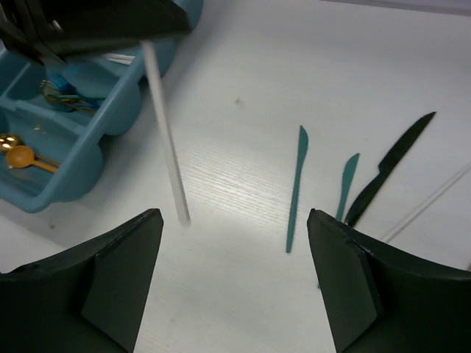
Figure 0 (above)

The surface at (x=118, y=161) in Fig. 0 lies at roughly 474 mm from the camera.
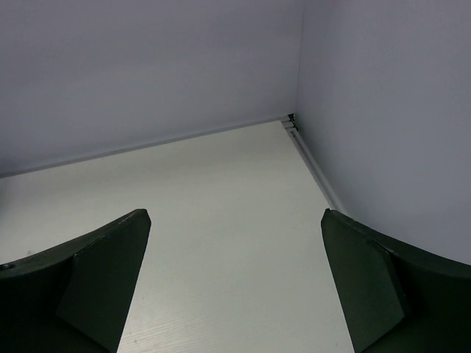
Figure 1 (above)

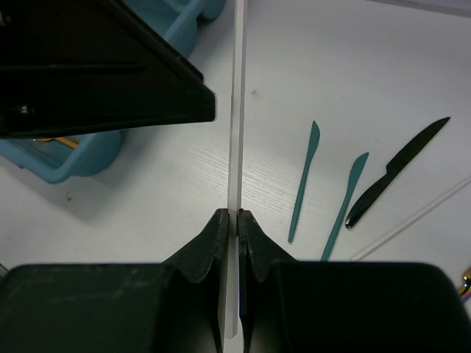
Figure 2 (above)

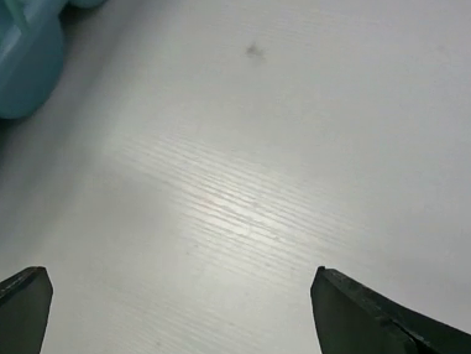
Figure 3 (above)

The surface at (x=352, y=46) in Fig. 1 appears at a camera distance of 492 mm.
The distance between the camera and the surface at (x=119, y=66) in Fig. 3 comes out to 432 mm.
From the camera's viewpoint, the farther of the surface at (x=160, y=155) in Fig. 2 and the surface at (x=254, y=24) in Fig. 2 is the surface at (x=254, y=24) in Fig. 2.
